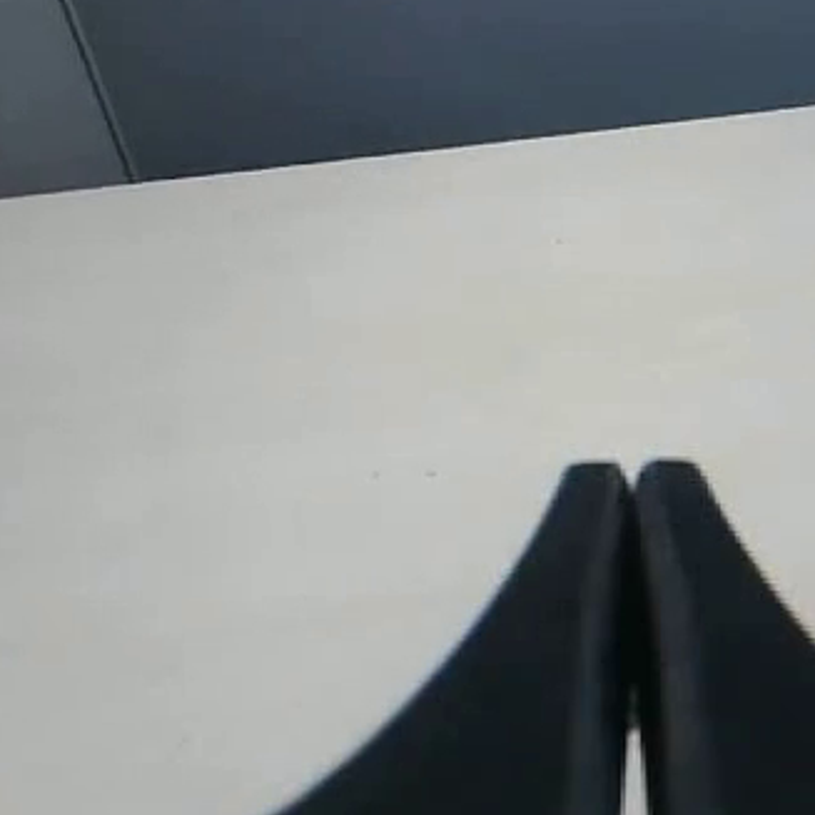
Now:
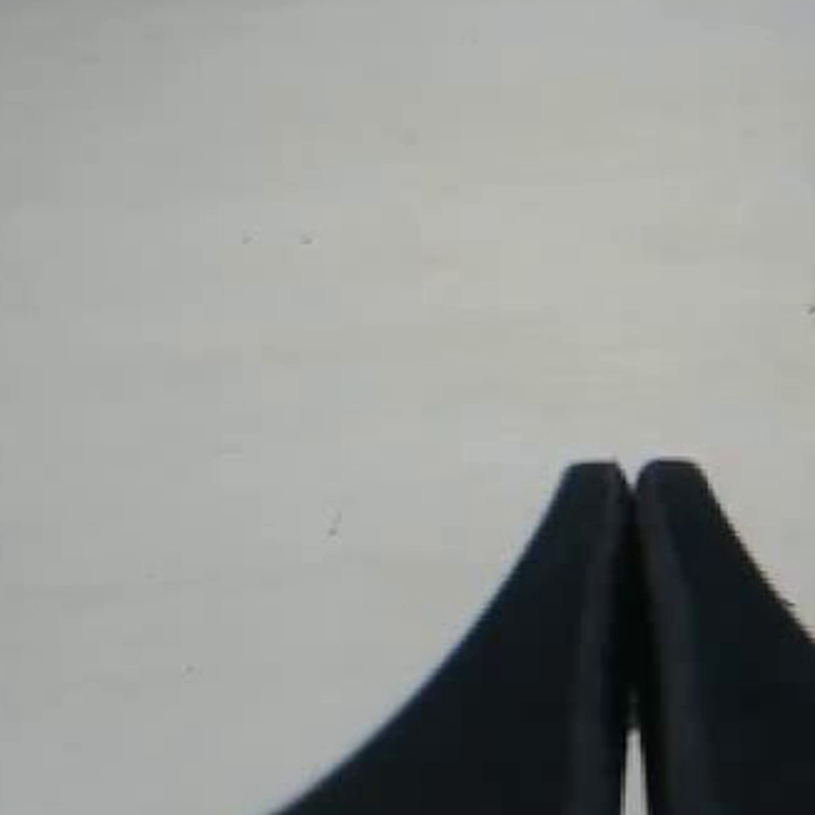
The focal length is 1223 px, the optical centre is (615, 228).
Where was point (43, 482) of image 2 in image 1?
[219, 741]
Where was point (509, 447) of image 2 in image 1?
hidden
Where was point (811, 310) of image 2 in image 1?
out of view
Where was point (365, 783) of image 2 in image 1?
on the gripper
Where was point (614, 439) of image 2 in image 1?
hidden
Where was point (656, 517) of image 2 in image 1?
on the gripper
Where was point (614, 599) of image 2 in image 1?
on the gripper
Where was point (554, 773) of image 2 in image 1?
on the gripper
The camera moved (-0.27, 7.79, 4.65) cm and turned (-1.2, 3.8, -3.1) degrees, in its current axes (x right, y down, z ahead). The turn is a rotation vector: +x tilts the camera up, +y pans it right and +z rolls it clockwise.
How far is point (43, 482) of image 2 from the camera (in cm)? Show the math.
Same point in image 1: (219, 741)
Lens distortion: small
With the camera's turn undone = (219, 741) rotated by (1.2, -3.8, 3.1) degrees = (104, 699)
Parallax in y = 699 - 482 = 217 px
Pixels from centre = 699 - 228 = 471 px
Depth = (focal length * move down - pixels from centre * move ahead) / parallax = (1223 * 7.79 - 471 * 4.65) / 217 = (9527.17 - 2190.15) / 217 = 7337.02 / 217 = 33.8 cm
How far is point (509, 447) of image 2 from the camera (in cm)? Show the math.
Same point in image 1: hidden, so can't triangulate
Depth ≈ 35.5 cm
